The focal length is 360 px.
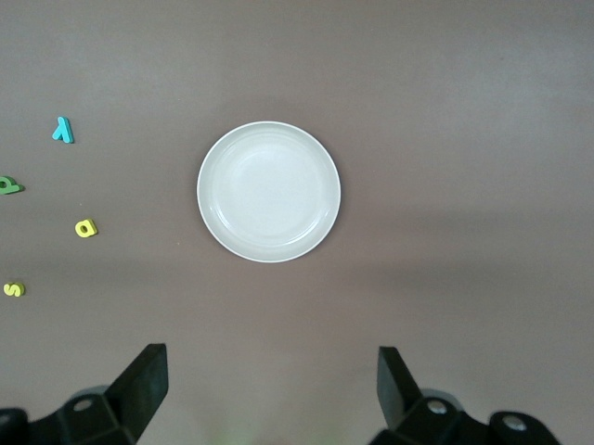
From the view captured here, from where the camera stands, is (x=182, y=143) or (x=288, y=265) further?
(x=288, y=265)

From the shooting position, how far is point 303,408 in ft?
2.017

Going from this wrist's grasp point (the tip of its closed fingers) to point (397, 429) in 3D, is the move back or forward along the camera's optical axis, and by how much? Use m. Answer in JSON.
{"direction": "back", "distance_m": 0.069}

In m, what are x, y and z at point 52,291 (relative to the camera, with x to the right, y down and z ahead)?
(-0.386, 0.106, 0.557)

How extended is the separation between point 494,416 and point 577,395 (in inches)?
27.72

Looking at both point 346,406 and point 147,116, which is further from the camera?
point 346,406

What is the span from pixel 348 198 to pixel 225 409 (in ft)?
1.374

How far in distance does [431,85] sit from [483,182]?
159mm

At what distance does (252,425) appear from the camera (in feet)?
2.046

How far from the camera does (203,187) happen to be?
500 millimetres

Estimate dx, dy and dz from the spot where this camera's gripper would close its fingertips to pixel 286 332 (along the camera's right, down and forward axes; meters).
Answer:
(-0.010, 0.115, 0.414)

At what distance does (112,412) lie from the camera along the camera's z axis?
11.0cm

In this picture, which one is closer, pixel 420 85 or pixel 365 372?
pixel 420 85

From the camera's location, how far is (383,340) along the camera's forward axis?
58.1cm

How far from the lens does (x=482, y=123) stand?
0.501 meters

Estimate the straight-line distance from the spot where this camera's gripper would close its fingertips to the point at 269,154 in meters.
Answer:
0.376

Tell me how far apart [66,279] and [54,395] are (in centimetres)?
22.0

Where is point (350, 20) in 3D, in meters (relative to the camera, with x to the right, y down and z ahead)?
(0.067, -0.266, 0.467)

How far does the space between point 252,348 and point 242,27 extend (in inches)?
18.72

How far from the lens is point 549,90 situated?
0.491 meters

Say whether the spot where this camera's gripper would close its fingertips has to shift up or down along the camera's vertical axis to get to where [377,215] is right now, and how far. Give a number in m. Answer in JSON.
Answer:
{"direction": "up", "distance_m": 0.072}

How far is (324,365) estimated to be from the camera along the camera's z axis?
1.947 feet

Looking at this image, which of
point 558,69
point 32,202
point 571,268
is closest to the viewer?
point 558,69

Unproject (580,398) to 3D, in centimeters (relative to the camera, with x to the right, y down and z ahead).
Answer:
(48.3, 30.0, 61.2)

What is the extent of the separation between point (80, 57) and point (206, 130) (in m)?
0.188

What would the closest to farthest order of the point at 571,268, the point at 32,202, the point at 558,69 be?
1. the point at 558,69
2. the point at 32,202
3. the point at 571,268

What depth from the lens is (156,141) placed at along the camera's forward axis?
50.2 cm
